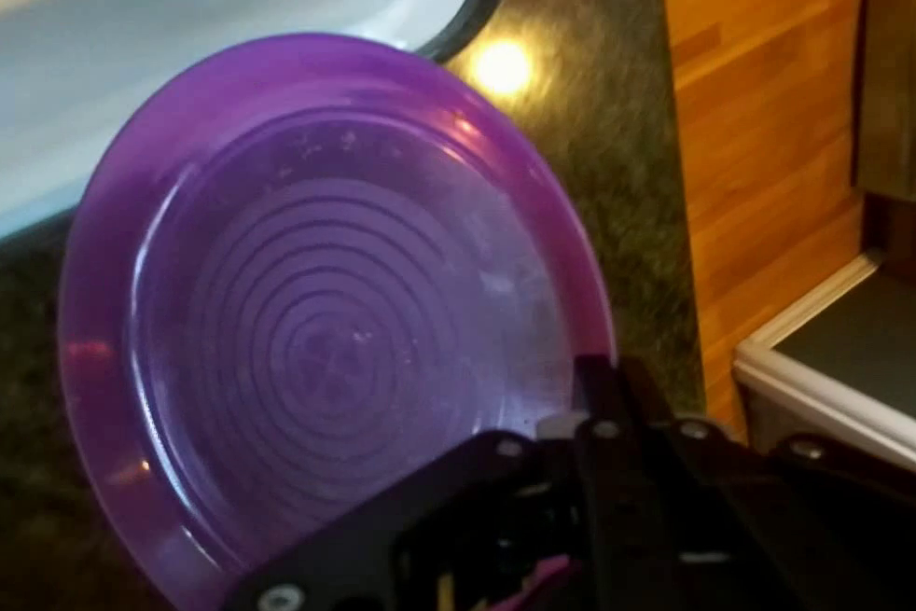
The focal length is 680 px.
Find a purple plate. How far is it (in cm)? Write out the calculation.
Location: (334, 311)
Edge pixels: (73, 435), (527, 141)
Apparent span = √((527 − 73)² + (435 − 141)²) = 541 px
Physical span ≈ 14.5 cm
Depth = focal length × physical span / apparent span = 680 × 14.5 / 541 = 18.2 cm
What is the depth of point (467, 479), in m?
0.111
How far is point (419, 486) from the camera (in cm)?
10.9
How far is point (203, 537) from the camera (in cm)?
19.4
